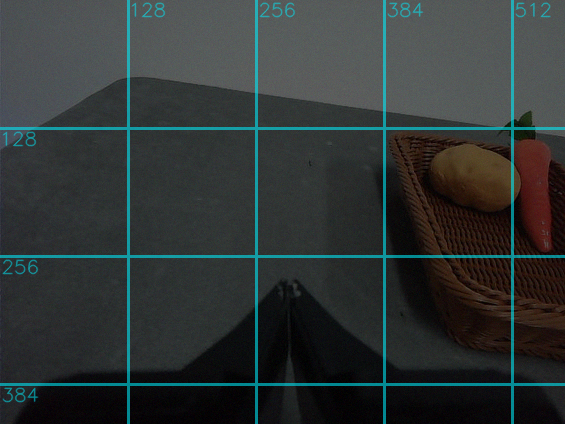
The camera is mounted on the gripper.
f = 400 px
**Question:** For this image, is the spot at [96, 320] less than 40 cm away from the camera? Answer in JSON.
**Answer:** {"result": true}

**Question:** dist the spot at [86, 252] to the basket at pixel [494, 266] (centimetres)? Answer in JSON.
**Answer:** {"result_cm": 34.3}

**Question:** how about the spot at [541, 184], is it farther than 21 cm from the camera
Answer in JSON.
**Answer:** {"result": true}

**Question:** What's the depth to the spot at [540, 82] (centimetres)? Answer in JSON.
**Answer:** {"result_cm": 73.2}

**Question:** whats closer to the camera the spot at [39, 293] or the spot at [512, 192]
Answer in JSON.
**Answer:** {"result": "spot at [39, 293]"}

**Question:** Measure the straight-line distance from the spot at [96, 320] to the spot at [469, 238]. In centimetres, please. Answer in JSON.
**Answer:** {"result_cm": 33.0}

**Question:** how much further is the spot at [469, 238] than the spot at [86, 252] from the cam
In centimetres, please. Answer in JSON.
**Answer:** {"result_cm": 7.5}

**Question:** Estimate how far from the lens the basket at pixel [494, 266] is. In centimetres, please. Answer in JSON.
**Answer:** {"result_cm": 35.6}

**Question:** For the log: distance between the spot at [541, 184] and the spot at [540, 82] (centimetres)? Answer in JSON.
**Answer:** {"result_cm": 43.2}

